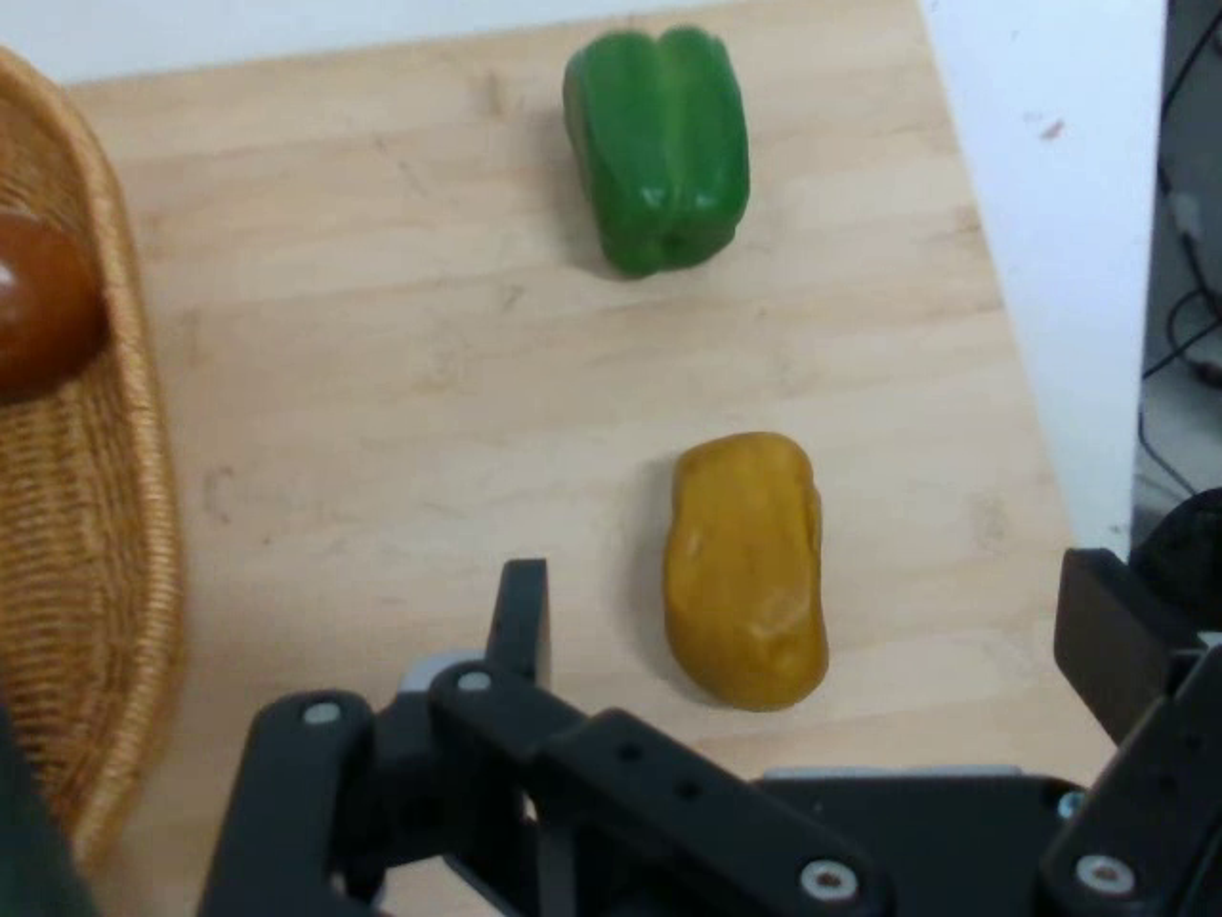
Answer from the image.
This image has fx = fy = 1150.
Q: Could a parallel gripper set to 0.021 m close around the yellow pepper at (745, 610)?
A: Nope
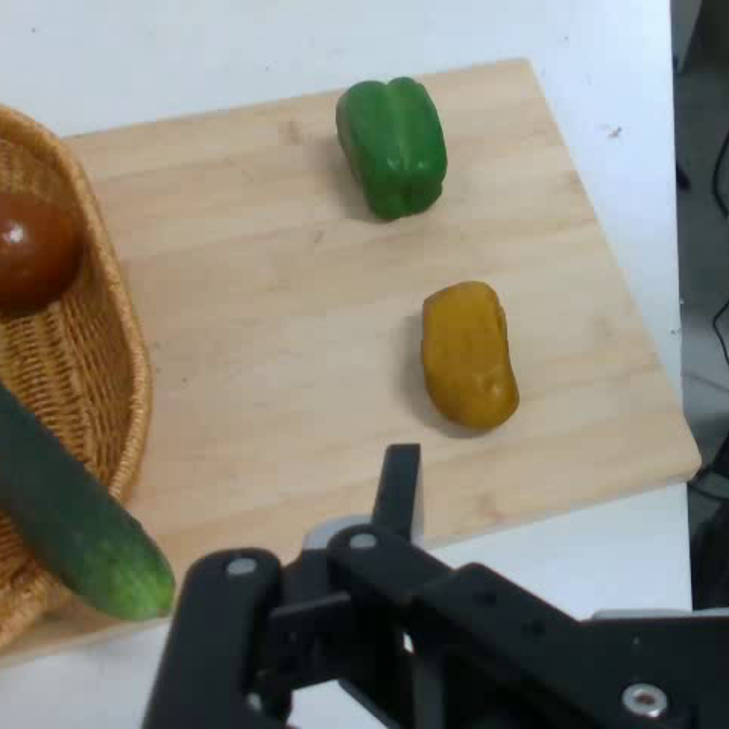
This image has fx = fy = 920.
Q: Could a parallel gripper set to 0.03 m close around the green pepper?
A: Nope
